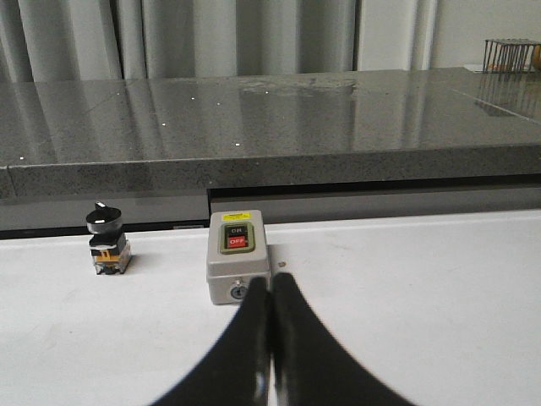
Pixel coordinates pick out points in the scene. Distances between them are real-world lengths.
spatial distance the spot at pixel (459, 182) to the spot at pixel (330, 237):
19 centimeters
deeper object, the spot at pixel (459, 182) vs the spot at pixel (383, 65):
the spot at pixel (383, 65)
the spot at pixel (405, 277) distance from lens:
43 centimeters
